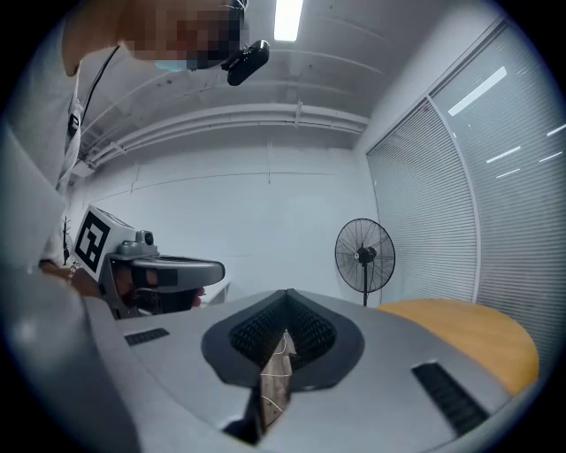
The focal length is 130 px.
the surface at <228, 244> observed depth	1.7 metres.
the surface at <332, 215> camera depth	1.8 metres.
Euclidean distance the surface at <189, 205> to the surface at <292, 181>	1.5 metres.
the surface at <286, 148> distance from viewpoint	1.9 metres.
